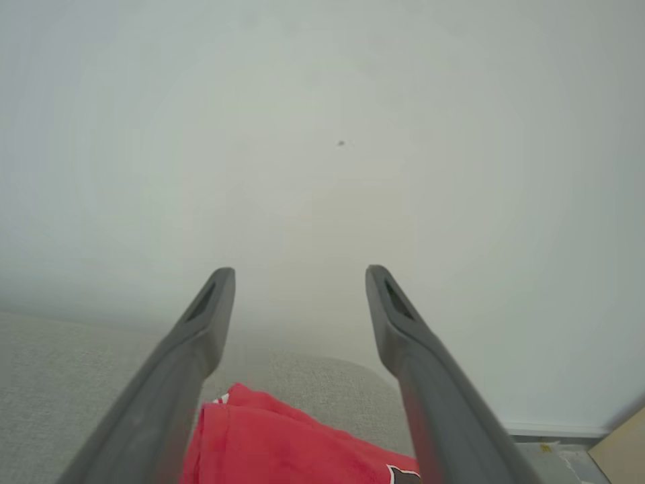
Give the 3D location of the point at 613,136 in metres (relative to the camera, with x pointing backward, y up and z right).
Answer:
(-0.394, 0.124, 0.342)

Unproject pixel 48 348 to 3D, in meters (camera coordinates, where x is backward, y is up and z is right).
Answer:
(-0.254, -0.088, -0.230)

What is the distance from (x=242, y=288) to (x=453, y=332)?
1.029ft

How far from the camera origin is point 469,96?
0.345 metres

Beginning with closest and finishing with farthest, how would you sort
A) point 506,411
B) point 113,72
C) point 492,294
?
point 113,72 → point 492,294 → point 506,411

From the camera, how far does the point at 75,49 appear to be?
0.935 feet

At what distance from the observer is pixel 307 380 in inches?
12.91

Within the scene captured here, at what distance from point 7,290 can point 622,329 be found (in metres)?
0.894

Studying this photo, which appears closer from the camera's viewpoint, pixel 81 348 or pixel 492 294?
pixel 81 348

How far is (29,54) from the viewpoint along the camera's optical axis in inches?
11.05

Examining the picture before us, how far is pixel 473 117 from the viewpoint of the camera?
1.163 ft

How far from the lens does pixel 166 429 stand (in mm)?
57

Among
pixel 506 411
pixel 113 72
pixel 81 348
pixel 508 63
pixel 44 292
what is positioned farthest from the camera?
pixel 506 411

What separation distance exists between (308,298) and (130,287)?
22.0 centimetres

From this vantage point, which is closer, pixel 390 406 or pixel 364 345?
pixel 390 406

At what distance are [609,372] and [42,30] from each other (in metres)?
0.918

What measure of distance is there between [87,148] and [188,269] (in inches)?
6.28

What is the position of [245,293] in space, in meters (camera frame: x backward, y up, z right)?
(-0.411, -0.065, -0.099)

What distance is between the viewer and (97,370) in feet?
0.827

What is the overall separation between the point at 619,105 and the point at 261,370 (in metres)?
0.498

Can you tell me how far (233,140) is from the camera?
334mm

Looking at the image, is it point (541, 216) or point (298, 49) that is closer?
point (298, 49)

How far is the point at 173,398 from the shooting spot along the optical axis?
0.205 ft
